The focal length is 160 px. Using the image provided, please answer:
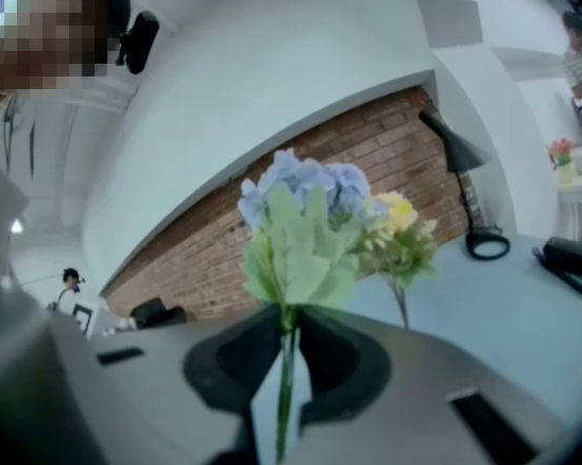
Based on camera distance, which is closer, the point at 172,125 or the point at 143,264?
the point at 172,125

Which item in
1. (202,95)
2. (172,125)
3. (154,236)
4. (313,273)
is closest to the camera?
(313,273)

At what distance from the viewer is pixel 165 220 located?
31.19 inches

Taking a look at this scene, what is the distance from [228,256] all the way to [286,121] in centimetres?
70.3

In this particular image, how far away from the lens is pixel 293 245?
0.105 meters

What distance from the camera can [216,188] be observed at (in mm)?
787

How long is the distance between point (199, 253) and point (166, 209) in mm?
320

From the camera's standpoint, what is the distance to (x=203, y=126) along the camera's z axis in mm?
607

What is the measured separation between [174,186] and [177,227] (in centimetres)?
32.8

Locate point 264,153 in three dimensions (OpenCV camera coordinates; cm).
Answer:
(-11.3, -34.2, 63.8)

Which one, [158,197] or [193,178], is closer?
[193,178]

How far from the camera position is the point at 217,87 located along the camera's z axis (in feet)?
1.835

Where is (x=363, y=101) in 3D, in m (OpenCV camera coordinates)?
(0.290, -0.514, 0.484)

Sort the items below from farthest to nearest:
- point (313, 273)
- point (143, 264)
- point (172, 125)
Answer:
point (143, 264)
point (172, 125)
point (313, 273)

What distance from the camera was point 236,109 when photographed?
55.2 centimetres

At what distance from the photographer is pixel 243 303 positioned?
2.777 feet

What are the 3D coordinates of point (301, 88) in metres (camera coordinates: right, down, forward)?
(0.039, -0.541, 0.471)

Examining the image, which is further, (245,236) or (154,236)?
(154,236)

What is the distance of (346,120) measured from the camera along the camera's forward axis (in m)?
0.564

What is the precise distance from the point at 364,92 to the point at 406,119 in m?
0.228

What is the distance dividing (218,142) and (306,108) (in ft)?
1.293

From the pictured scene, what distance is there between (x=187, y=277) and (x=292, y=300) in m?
1.146

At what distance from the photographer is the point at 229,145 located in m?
0.582
